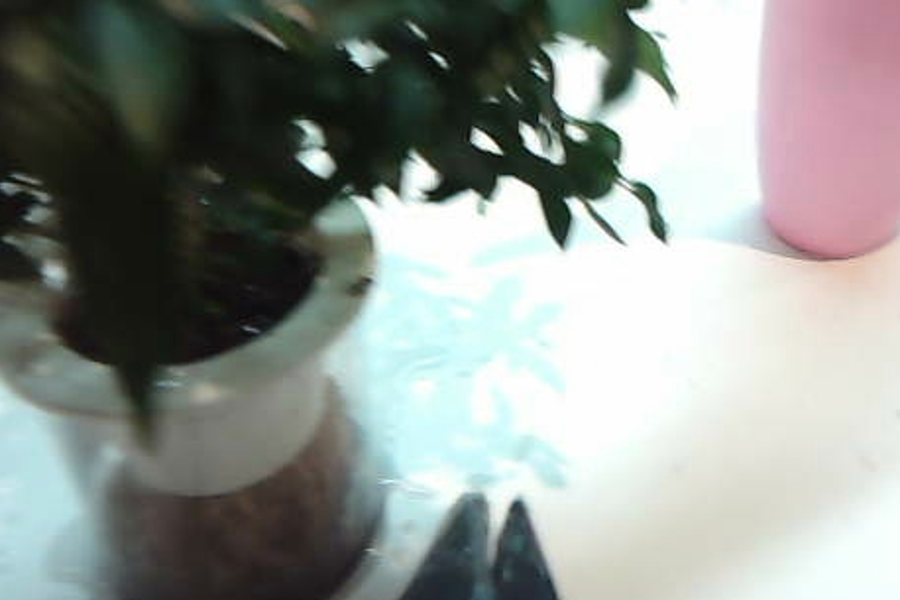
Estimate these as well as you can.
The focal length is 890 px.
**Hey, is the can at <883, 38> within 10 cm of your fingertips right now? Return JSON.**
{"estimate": false}

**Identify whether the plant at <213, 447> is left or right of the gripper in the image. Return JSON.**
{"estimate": "left"}

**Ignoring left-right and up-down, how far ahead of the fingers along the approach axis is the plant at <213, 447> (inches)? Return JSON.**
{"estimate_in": 4.9}

